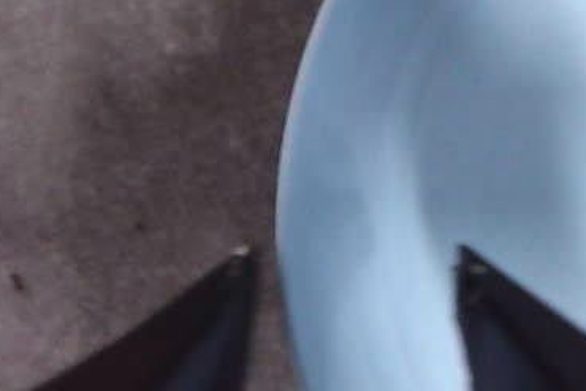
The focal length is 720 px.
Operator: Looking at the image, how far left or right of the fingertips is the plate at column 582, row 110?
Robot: right: 5.0 cm
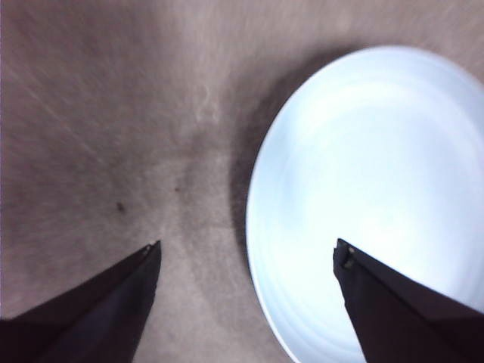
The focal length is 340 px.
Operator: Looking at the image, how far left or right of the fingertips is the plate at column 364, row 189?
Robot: right: 7.2 cm
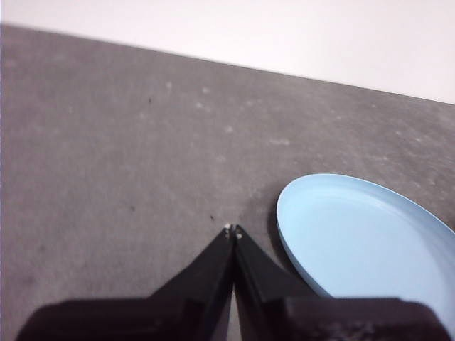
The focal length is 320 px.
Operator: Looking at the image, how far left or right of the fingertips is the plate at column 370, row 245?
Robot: right: 13.8 cm
